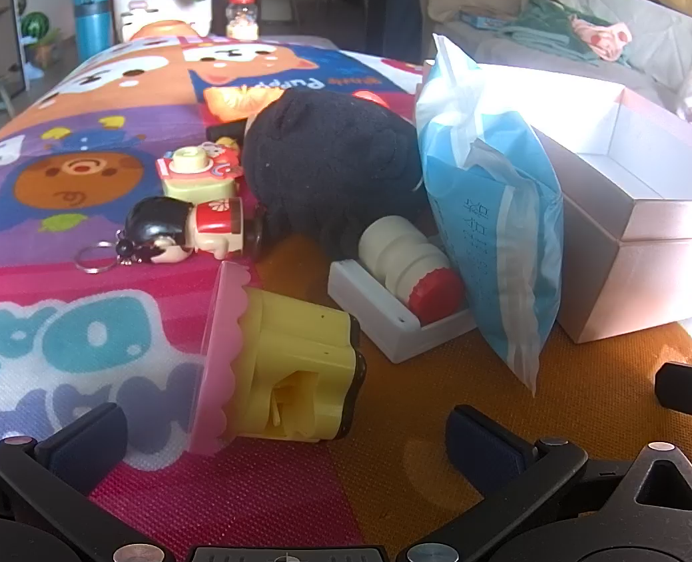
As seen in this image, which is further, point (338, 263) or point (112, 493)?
point (338, 263)

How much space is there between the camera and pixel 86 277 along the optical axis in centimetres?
20.4

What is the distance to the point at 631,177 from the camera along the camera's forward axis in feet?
1.185

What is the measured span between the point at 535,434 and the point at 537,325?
0.124 feet

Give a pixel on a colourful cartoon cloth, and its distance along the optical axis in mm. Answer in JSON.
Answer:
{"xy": [17, 358], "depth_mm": 161}

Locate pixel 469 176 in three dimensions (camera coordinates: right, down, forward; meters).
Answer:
(0.039, -0.033, 0.151)

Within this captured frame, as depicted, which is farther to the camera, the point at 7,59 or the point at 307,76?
the point at 7,59

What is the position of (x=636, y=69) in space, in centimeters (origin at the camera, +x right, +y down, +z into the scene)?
(105.4, -74.2, 144.0)

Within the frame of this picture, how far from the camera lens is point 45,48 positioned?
245.3cm

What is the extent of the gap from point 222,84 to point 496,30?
1.414 metres

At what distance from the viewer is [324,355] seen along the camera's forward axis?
0.435 feet

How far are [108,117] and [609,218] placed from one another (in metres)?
0.349

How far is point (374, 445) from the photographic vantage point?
153 millimetres

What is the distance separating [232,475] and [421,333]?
83 mm

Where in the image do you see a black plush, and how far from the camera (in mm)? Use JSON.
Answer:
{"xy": [330, 165], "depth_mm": 206}

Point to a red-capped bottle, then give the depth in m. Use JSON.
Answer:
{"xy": [410, 285], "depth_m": 0.182}

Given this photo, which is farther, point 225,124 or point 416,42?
point 416,42

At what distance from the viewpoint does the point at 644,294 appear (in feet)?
0.632

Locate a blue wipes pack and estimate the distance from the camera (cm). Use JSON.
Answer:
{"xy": [490, 225], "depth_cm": 14.9}

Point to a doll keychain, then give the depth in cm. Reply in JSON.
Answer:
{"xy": [184, 238], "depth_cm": 20.9}

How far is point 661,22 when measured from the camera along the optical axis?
1.305 m

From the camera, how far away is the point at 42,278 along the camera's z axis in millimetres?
200
